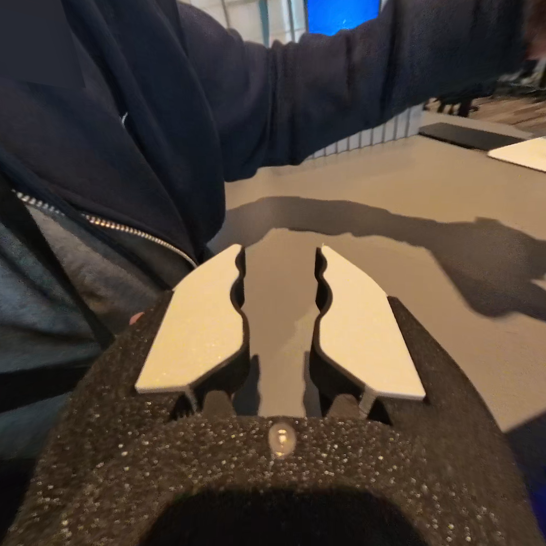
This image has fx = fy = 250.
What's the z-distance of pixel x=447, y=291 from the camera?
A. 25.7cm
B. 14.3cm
A
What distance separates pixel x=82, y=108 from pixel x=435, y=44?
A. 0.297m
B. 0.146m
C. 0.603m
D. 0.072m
A
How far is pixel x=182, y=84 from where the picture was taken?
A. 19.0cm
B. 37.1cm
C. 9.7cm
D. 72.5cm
A
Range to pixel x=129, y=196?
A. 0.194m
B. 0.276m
A
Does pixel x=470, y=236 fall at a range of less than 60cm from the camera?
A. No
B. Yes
B
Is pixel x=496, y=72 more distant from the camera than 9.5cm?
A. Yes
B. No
A
